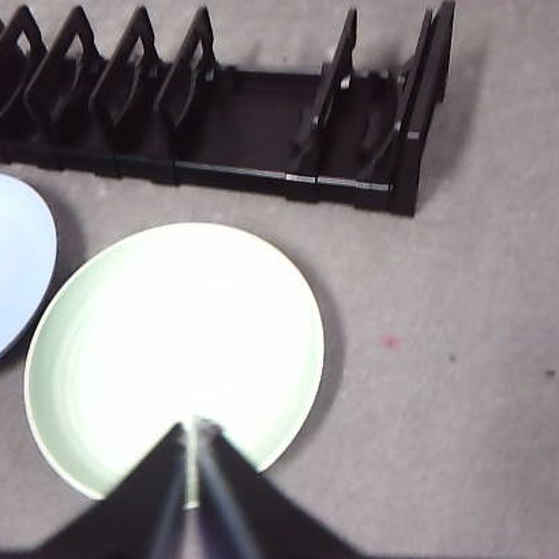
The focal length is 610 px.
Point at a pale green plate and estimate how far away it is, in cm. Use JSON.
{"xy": [191, 319], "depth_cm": 43.2}
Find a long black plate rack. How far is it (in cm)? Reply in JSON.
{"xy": [340, 134], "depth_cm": 46.1}
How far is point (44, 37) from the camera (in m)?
0.621
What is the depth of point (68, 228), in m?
0.500
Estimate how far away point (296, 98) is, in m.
0.491
